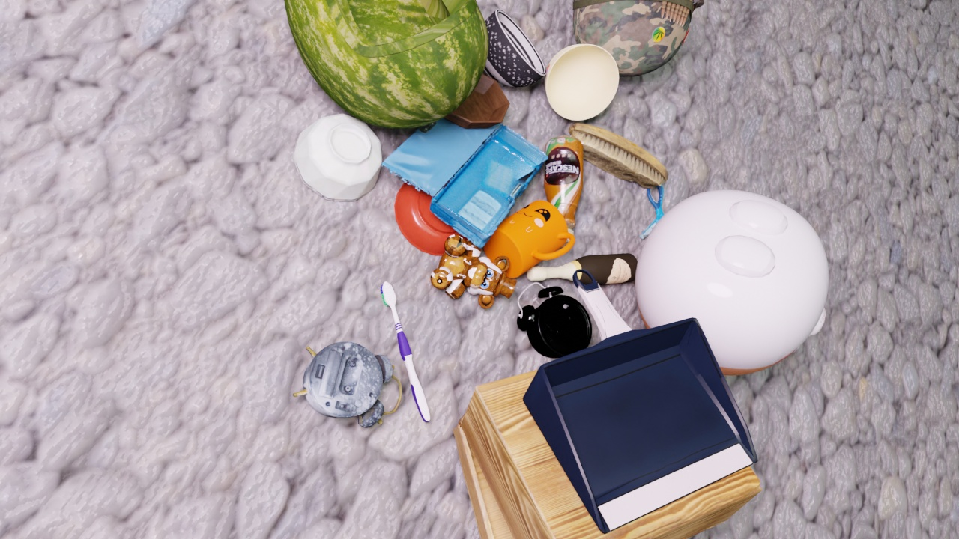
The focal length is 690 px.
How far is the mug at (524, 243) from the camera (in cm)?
96.0
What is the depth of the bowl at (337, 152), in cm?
89.1
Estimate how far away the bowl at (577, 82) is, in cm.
109.7
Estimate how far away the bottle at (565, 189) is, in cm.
103.8
